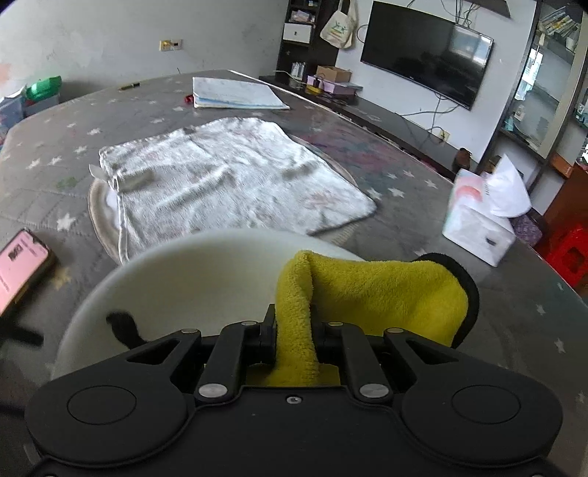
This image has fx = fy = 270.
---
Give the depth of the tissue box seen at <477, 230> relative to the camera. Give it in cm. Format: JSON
{"estimate_cm": 27.4}

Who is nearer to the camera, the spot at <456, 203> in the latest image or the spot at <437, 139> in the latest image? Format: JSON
{"estimate": "spot at <456, 203> in the latest image"}

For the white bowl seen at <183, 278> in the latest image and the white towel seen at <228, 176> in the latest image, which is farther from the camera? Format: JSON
{"estimate": "white towel"}

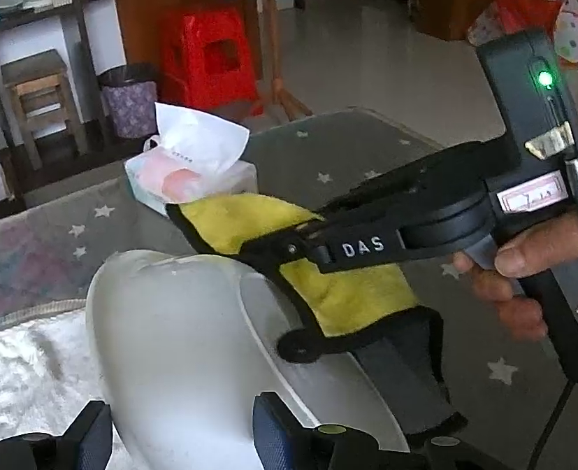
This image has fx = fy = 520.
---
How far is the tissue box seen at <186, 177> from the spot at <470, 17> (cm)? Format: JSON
{"estimate_cm": 391.1}

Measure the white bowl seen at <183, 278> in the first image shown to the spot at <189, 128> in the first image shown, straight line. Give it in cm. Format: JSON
{"estimate_cm": 31.2}

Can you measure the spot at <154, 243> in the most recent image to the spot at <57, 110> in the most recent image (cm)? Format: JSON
{"estimate_cm": 168.8}

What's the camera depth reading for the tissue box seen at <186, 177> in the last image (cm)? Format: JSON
{"estimate_cm": 51.7}

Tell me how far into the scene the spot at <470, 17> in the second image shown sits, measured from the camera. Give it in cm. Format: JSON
{"estimate_cm": 369.6}

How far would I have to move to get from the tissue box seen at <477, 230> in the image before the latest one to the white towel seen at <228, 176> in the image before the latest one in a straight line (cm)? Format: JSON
{"estimate_cm": 30.2}

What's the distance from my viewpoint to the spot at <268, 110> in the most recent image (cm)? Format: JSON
{"estimate_cm": 242.4}

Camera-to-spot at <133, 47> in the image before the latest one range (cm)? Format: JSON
{"estimate_cm": 136.2}

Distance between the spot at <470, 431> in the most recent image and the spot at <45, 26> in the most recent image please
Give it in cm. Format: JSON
{"estimate_cm": 226.5}

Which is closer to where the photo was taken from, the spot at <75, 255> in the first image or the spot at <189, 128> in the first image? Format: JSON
{"estimate": "spot at <75, 255> in the first image"}

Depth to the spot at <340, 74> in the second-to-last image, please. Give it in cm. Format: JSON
{"estimate_cm": 212.6}

